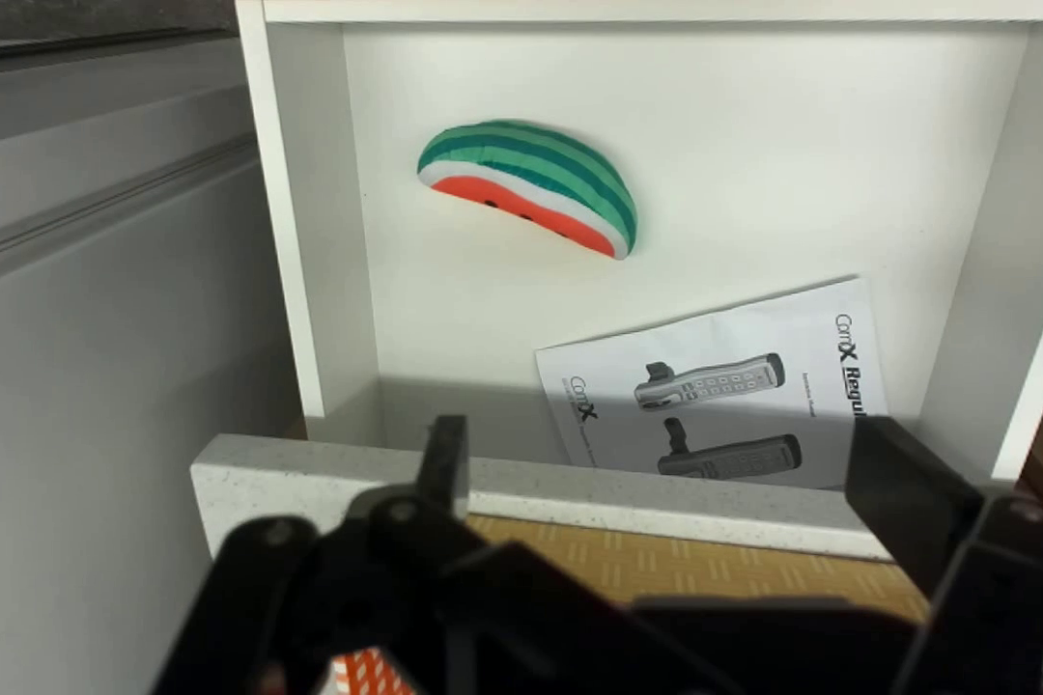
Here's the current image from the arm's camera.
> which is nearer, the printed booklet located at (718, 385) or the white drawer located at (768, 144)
The white drawer.
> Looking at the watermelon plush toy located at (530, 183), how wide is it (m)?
I'd put it at 0.054 m.
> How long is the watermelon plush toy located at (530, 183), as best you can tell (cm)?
Somewhere around 12.7 cm.
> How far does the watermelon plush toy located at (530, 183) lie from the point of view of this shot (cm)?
The depth is 40.0 cm.
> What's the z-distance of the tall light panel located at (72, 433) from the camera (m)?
The camera is 0.400 m from the tall light panel located at (72, 433).
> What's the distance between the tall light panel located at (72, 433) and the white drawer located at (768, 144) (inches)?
Best guess: 16.7 in.
